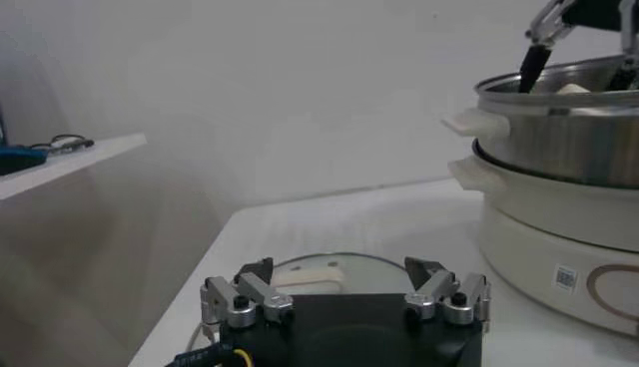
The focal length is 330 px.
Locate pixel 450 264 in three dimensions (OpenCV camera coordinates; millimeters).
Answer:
(170, 104, 434)

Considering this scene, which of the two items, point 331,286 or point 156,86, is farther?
point 156,86

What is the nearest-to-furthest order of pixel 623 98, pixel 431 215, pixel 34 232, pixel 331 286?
pixel 623 98
pixel 331 286
pixel 431 215
pixel 34 232

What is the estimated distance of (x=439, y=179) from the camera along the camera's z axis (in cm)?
71.3

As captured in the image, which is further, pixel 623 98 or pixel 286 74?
pixel 286 74

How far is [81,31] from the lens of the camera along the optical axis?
642 millimetres

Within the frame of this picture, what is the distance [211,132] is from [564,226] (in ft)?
2.07

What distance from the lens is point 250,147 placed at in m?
0.71

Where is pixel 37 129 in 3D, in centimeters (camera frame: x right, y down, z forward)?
(-62.5, -12.6, 71.1)

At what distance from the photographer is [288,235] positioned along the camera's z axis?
1.915ft

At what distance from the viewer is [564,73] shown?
16.81 inches

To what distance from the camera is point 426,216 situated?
1.857 feet

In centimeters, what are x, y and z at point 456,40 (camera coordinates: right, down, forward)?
(25.7, -28.0, 62.4)

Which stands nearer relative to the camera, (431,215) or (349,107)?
(431,215)

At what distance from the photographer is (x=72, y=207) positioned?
77.2 centimetres

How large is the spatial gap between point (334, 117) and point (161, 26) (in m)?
0.38

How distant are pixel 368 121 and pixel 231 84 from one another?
29.2 centimetres

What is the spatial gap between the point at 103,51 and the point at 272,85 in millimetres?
346

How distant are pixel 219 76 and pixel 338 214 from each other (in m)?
0.37

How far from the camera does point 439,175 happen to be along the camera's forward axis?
714 millimetres

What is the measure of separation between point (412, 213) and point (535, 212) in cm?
28.4

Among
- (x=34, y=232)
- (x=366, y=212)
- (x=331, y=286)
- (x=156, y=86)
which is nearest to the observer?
(x=331, y=286)

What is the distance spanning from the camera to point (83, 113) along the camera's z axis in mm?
697
